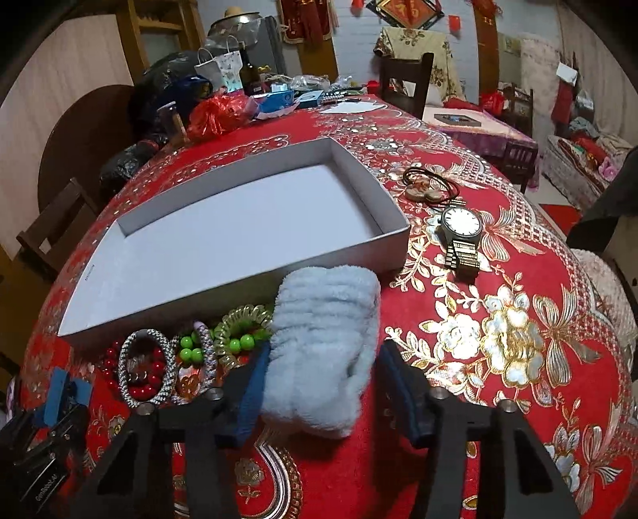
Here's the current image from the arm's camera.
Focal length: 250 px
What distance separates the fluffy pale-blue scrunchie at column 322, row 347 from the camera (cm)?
roughly 9.7 cm
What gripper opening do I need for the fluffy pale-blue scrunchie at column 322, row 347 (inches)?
roughly 1.9 in
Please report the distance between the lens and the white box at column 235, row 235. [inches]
roughly 8.6 in
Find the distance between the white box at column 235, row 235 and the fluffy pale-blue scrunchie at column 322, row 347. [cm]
roughly 16.3 cm
